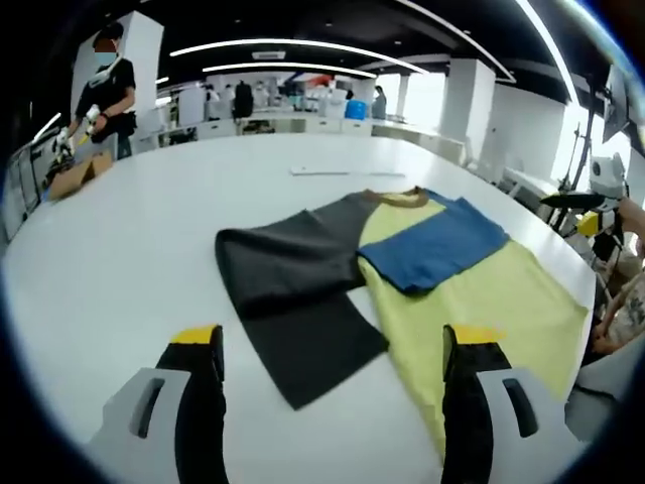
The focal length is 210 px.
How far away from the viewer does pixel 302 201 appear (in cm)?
33.8

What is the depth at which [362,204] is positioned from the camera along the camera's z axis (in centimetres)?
33.8

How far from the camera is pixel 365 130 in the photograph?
226.3cm

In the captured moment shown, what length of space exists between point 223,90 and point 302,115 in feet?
14.002

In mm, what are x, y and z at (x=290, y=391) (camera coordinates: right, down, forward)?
(-28, 106, 118)

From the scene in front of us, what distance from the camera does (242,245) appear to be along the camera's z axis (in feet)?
0.733

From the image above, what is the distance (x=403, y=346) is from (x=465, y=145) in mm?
3756

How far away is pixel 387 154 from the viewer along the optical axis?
0.692m

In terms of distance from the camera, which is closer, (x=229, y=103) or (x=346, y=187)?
(x=346, y=187)

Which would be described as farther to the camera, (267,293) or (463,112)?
(463,112)

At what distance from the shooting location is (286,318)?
0.168m

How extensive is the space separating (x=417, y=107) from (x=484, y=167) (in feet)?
8.195

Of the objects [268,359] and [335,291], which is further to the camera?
[335,291]

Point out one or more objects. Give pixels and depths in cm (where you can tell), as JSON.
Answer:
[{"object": "blue sleeve", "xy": [432, 247], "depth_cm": 25.8}, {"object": "white table", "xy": [121, 262]}, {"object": "dark grey sleeve", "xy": [293, 292], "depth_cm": 18.1}, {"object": "brown collar", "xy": [408, 198], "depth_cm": 37.6}]

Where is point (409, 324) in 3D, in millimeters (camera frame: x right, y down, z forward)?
(70, 76, 171)

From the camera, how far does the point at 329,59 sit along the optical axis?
4.552 metres

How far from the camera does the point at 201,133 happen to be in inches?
68.03

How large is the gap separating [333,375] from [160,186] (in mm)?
508
